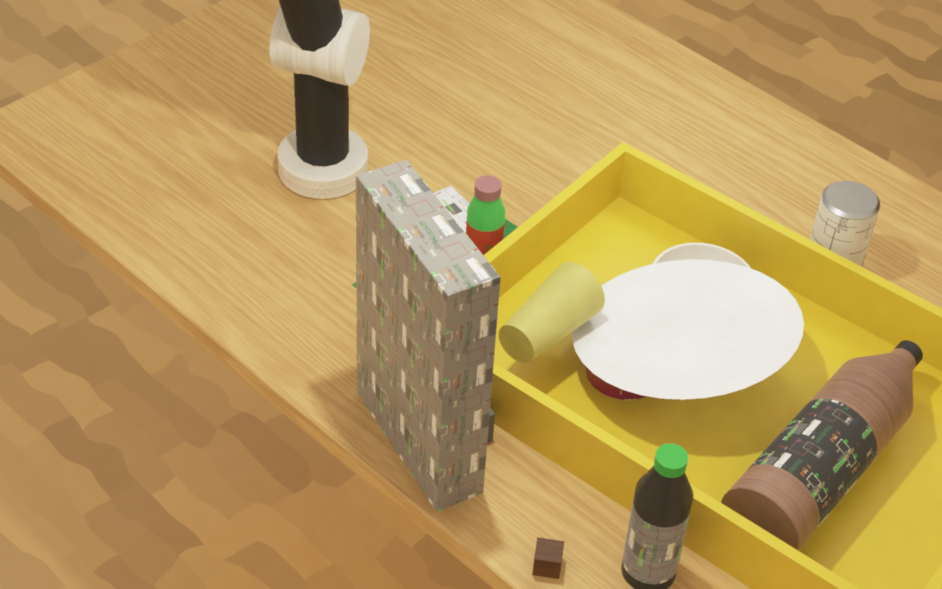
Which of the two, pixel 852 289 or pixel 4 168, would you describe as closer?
pixel 852 289

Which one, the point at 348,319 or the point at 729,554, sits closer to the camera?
the point at 729,554

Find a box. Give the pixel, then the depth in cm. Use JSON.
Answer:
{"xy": [424, 332], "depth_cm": 150.9}

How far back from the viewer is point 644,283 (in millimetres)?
1831

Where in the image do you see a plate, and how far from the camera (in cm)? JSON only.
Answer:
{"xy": [690, 330], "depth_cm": 176.3}

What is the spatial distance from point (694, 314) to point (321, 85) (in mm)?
502

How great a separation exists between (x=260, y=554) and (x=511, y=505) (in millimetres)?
807

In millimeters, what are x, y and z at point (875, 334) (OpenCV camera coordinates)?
(458, 45, 1846)

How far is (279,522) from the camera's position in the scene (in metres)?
2.407

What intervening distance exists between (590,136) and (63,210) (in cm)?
66.2

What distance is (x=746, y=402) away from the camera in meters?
1.765

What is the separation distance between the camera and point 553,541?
1590 millimetres

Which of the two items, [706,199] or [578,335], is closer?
[578,335]

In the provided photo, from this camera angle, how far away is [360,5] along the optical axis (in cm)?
227.0

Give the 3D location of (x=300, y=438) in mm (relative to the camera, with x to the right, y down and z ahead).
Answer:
(-264, 223, 2525)

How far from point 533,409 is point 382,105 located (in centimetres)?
59.9

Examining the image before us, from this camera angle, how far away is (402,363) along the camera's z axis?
159.1 cm

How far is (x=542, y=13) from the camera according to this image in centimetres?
227.6

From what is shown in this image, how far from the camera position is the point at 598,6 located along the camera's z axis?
2294 millimetres
